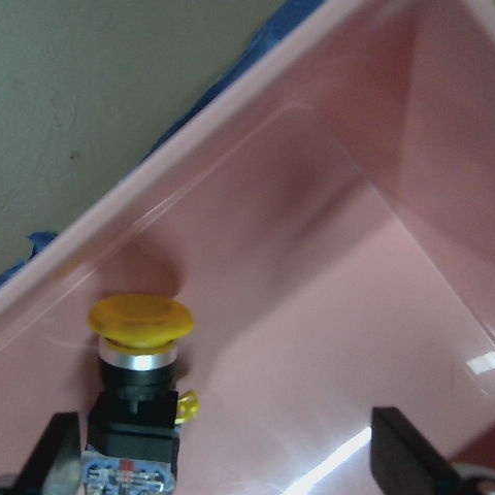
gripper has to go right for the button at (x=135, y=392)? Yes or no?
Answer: no
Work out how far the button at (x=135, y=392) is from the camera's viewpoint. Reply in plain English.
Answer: Measured from the camera, the button at (x=135, y=392) is 16.9 centimeters away.
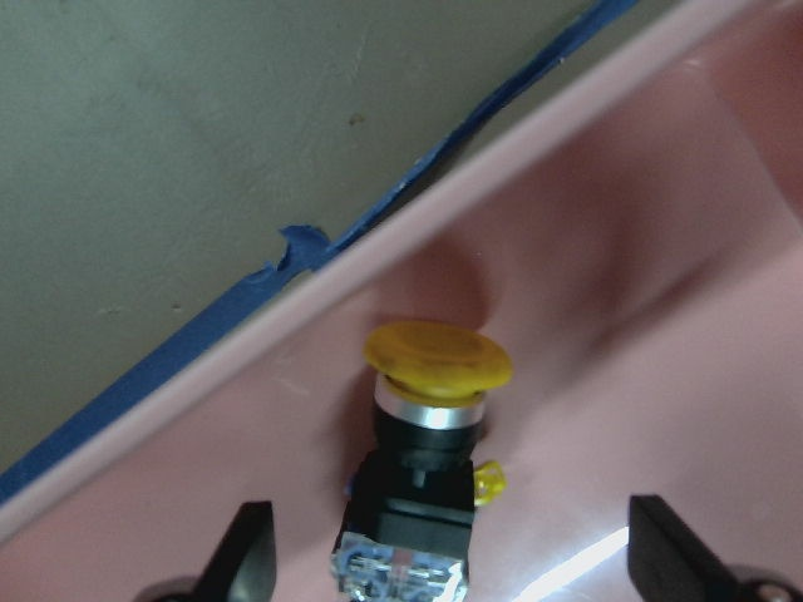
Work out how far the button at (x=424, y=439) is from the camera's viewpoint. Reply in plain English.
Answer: Measured from the camera, the button at (x=424, y=439) is 14.5 centimeters away.
